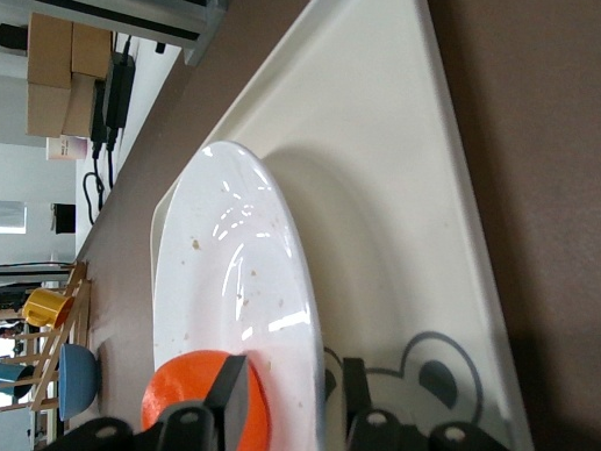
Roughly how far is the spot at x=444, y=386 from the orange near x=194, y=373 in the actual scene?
13.0 centimeters
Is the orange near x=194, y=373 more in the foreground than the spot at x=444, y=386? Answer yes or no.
No
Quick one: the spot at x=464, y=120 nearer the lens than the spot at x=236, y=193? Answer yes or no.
Yes
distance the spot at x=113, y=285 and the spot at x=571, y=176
72.7 centimeters
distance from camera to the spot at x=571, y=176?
11.8 centimeters
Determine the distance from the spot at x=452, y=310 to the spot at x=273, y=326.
11.7 centimeters
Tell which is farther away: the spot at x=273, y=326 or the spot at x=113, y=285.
The spot at x=113, y=285
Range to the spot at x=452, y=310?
14.8 centimeters
